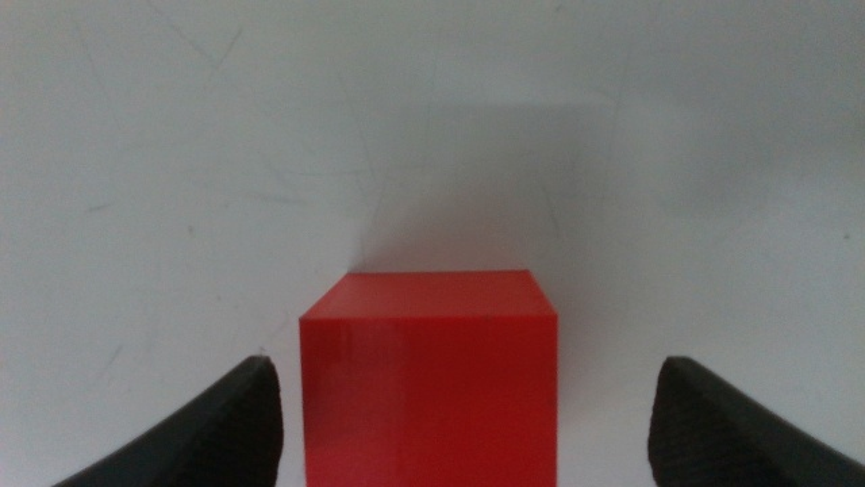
> How far are you from the small bright-red cube seen at [429, 376]? Measure from the fingertips. [centimetres]
Looks like 1.0 centimeters.
